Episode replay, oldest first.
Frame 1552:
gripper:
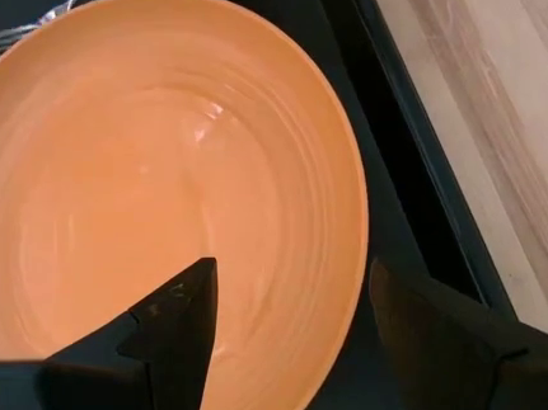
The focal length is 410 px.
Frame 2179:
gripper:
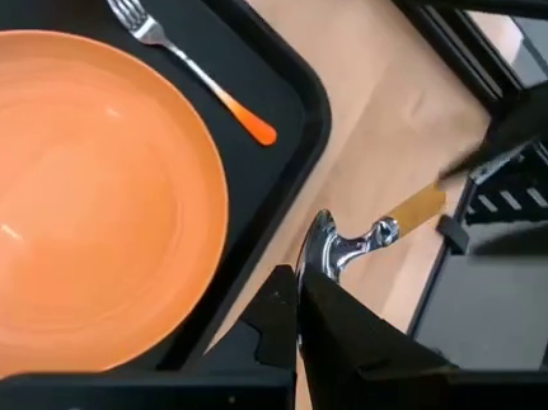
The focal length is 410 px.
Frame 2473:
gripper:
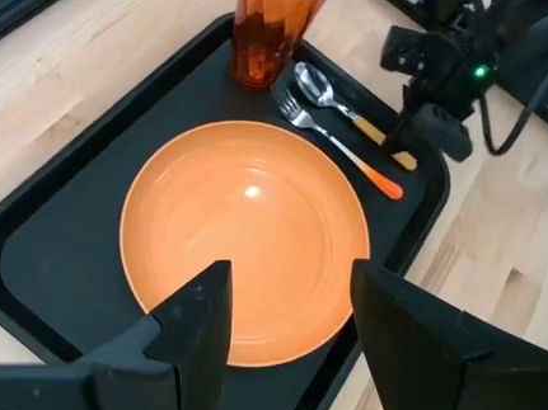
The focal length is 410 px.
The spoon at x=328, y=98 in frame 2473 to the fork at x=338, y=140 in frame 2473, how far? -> 5.5 centimetres
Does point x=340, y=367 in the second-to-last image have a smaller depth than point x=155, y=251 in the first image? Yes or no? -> yes
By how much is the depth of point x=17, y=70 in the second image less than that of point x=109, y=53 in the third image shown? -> 17.6 centimetres
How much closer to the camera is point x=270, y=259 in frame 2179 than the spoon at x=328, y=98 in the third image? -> 11.9 centimetres
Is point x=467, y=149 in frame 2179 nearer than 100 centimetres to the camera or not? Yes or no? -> yes
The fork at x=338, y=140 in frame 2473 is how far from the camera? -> 50.8 centimetres
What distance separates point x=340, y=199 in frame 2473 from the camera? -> 45.1 centimetres
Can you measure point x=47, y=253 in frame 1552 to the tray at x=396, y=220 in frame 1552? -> 19.0 centimetres
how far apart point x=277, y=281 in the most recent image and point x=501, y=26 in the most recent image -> 30.3 centimetres
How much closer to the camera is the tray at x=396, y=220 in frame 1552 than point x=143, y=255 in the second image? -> 13.9 centimetres
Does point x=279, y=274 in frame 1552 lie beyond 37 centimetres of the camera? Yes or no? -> no
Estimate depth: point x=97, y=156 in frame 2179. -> 32.5 centimetres
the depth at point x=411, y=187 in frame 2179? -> 50.5 centimetres
